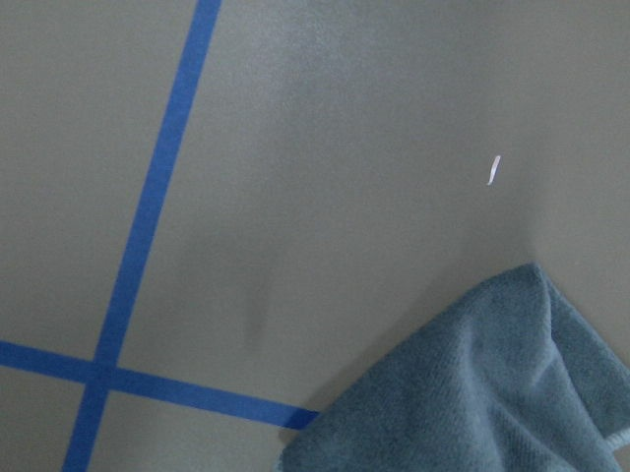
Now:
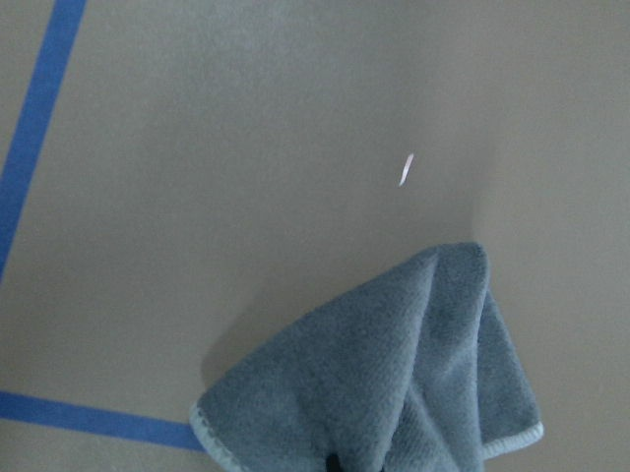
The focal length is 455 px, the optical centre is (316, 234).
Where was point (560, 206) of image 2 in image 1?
out of view
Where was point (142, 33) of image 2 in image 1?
out of view
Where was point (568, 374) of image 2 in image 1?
out of view
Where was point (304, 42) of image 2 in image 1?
out of view
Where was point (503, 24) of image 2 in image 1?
out of view
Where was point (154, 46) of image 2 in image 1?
out of view
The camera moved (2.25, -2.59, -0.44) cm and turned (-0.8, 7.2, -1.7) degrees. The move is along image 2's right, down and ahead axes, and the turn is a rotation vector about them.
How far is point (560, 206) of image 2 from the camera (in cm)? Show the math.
Match in image 1: out of view, so can't triangulate
Depth by eye ≈ 25.5 cm
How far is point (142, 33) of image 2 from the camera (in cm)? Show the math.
Match in image 1: out of view, so can't triangulate
Depth by eye ≈ 20.0 cm
